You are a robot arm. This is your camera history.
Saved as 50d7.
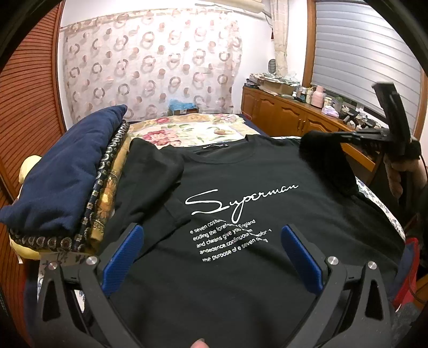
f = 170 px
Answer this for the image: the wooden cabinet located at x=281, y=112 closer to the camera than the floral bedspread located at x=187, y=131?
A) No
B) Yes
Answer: A)
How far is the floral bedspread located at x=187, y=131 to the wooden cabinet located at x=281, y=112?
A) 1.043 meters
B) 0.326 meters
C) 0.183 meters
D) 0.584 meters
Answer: A)
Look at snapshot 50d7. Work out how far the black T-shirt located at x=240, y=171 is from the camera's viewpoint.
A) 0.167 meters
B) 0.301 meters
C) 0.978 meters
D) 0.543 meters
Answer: B)
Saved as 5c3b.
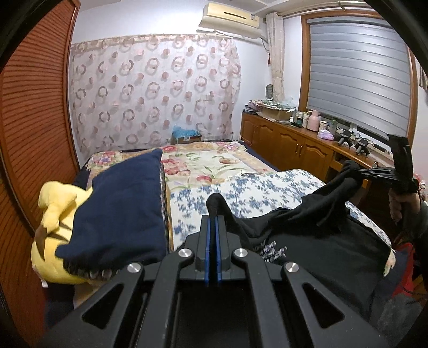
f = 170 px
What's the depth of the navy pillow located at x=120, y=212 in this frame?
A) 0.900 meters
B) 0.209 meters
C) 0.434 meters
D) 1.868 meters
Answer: B)
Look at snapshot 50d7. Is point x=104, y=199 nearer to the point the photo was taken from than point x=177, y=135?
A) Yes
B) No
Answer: A)
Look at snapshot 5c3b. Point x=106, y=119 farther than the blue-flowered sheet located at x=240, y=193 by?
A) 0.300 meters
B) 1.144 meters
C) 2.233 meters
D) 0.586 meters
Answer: B)
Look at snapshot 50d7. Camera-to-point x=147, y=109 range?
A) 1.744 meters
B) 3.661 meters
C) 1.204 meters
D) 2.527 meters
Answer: A)
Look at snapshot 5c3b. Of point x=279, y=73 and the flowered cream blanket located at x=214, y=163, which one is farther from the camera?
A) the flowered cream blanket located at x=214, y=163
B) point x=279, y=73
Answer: B)
